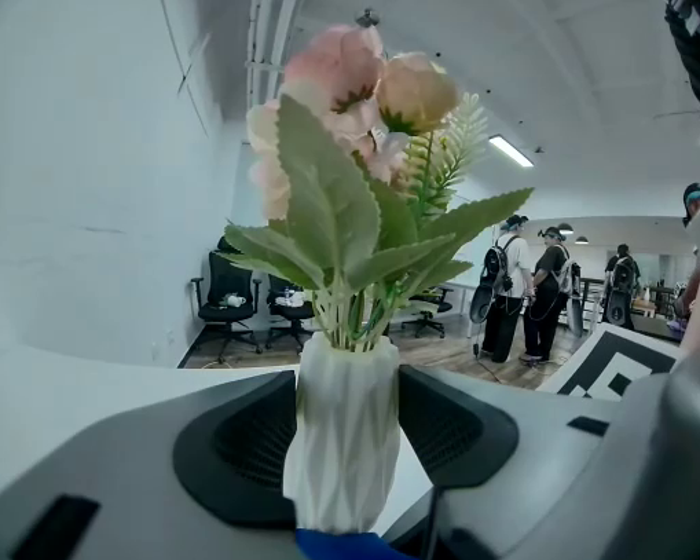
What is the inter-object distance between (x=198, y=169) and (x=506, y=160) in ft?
17.93

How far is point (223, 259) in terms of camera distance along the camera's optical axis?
2071 millimetres

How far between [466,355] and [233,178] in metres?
3.59

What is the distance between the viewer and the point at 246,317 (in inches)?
71.96

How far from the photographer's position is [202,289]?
6.466ft

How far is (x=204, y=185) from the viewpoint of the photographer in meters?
1.75

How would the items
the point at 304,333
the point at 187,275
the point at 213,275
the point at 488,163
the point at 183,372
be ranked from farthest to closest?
the point at 488,163, the point at 304,333, the point at 213,275, the point at 187,275, the point at 183,372

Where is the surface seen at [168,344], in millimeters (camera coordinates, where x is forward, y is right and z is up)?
(1179, -1300, -486)

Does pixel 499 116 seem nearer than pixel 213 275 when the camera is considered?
No

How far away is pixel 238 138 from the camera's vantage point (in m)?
2.07

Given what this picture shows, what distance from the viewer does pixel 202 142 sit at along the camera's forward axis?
1.48 metres

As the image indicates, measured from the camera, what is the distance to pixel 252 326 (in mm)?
2371

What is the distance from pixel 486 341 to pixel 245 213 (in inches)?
135.79

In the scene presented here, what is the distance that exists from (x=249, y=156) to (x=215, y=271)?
4.877 ft

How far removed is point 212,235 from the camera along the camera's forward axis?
2.09 metres

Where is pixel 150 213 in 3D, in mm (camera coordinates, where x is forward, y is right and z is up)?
(875, -1147, 369)

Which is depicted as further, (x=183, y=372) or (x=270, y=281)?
(x=270, y=281)

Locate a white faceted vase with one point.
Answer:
(341, 396)
